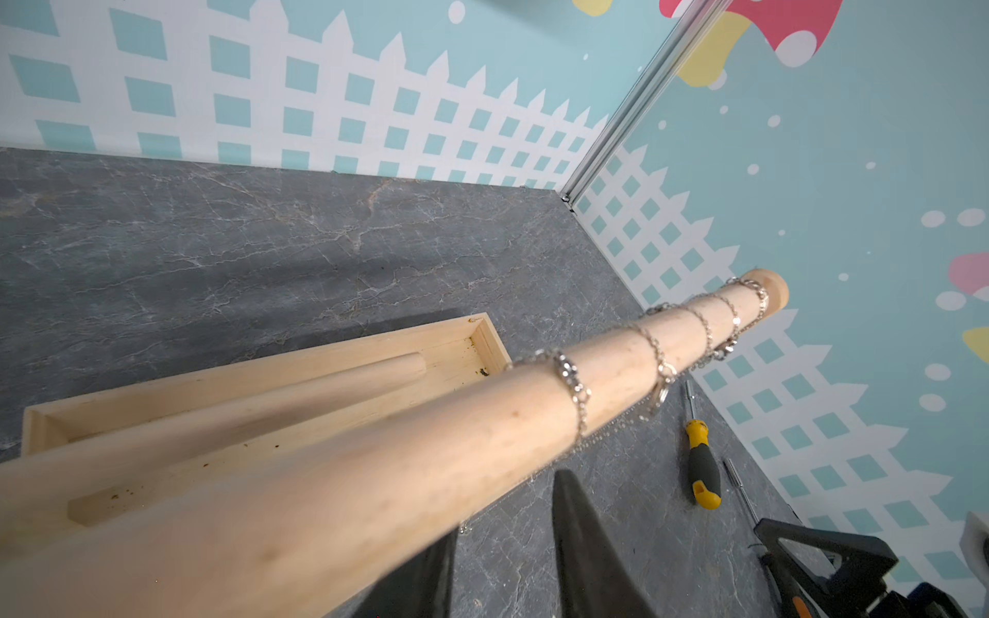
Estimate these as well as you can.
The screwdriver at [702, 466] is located 16.9 inches from the end effector's fingertips.
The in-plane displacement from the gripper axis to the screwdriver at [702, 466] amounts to 9.7 inches right and 10.6 inches down.
